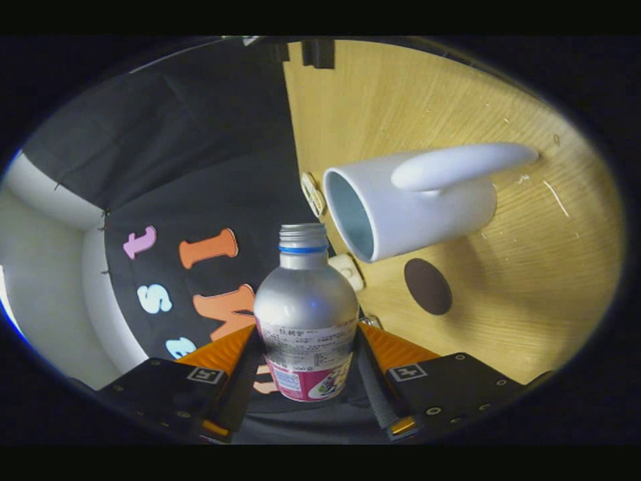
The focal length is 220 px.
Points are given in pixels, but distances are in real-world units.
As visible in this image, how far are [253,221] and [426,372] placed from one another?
0.749 meters

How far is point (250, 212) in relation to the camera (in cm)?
74.4

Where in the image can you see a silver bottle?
[305,307]

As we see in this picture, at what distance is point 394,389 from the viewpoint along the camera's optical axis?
0.059m

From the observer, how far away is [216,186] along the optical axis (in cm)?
72.8

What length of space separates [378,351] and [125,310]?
3.692 ft

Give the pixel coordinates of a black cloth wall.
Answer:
(187,159)

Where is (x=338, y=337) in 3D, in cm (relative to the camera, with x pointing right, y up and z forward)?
(1.1, -5.8, 10.6)

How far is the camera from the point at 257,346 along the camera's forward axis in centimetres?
11.9

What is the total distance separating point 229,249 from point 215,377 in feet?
2.390

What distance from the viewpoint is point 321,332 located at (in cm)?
10.0

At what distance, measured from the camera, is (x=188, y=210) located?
0.713 metres

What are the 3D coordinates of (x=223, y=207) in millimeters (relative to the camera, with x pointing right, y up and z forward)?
(-350, 142, 733)

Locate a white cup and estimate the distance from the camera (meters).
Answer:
(414, 207), 0.080 meters

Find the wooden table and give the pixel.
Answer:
(509, 300)

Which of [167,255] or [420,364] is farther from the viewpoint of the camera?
[167,255]

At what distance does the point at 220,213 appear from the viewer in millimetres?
731

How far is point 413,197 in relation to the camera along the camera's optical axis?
0.258 feet

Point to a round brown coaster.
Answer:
[428,286]

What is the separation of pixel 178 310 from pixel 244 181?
2.097ft

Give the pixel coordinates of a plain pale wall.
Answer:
(41, 266)

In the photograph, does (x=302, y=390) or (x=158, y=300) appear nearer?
(x=302, y=390)
